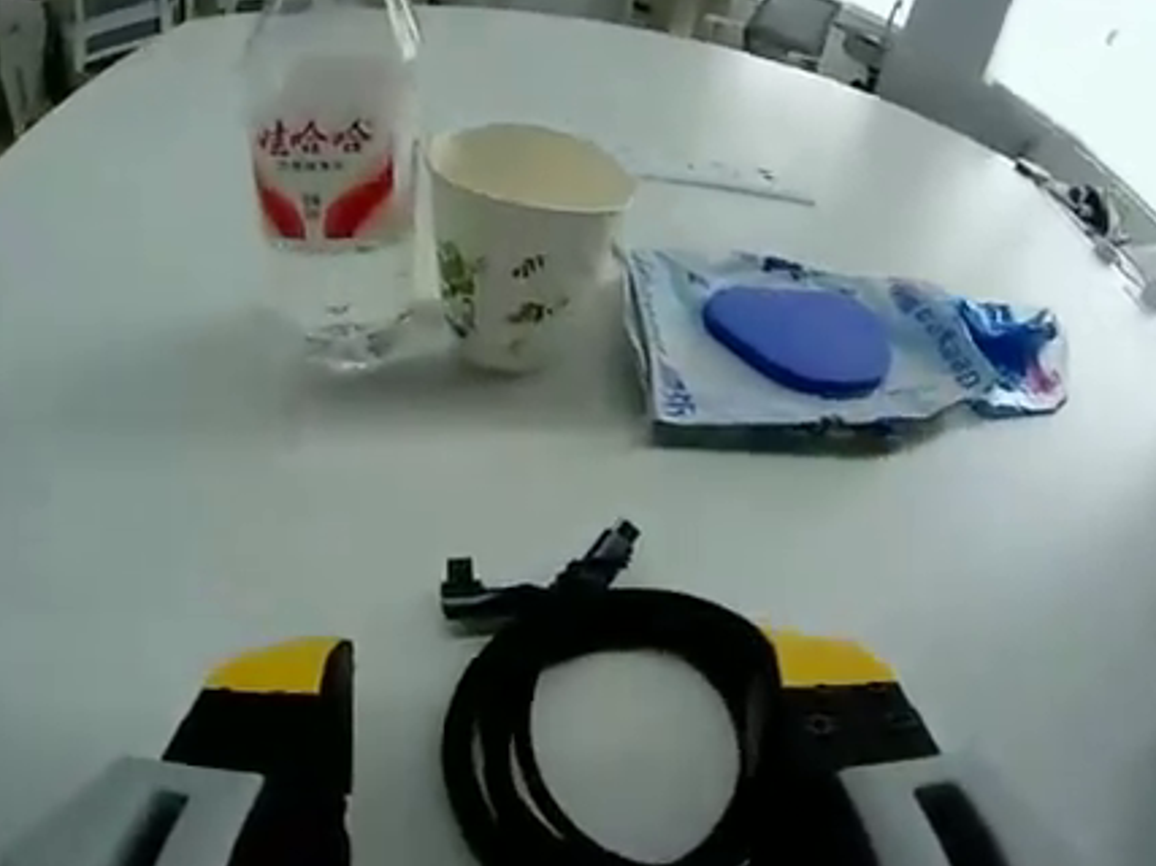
<question>Does a tool sliding straight from the small blue packet at pixel 1011,358 to the paper cup move toward the image's right edge?
[1] yes
[2] no</question>
<answer>2</answer>
<question>So that the arms' paths don't cross, which object should the left-hand arm in the image handle, the small blue packet at pixel 1011,358 or the paper cup?
[1] the paper cup
[2] the small blue packet</question>
<answer>1</answer>
<question>If a gradient fades the image to black at its top edge, which of the paper cup or the small blue packet at pixel 1011,358 would be dimmed more?
[1] the small blue packet
[2] the paper cup</question>
<answer>2</answer>
